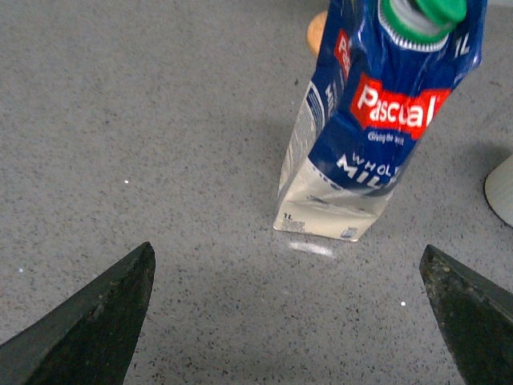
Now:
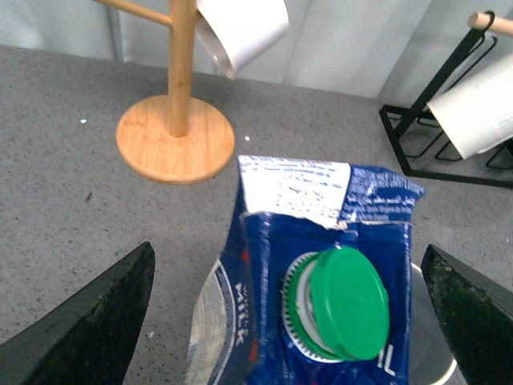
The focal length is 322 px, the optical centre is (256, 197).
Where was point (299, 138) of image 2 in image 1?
hidden
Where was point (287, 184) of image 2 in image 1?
out of view
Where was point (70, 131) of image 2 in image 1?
[270, 36]
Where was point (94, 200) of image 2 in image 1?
[301, 83]
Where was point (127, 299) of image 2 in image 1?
on the gripper
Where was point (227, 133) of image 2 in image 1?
hidden
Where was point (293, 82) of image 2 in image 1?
out of view
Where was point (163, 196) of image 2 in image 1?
hidden
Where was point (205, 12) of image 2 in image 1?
out of view
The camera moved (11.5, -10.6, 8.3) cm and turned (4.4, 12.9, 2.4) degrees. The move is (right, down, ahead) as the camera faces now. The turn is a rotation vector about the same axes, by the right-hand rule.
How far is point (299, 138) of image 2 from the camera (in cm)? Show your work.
In image 1: hidden, so can't triangulate
Depth ≈ 41.7 cm
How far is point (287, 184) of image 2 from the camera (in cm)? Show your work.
In image 1: out of view, so can't triangulate
Depth ≈ 9.6 cm
